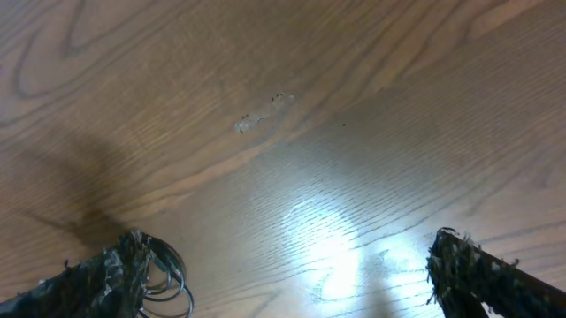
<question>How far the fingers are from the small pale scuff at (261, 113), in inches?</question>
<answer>About 10.4 in straight-line.</answer>
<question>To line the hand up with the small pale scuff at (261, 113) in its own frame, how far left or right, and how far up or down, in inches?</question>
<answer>It's 1.0 in to the left and 0.9 in down in the gripper's frame.</answer>
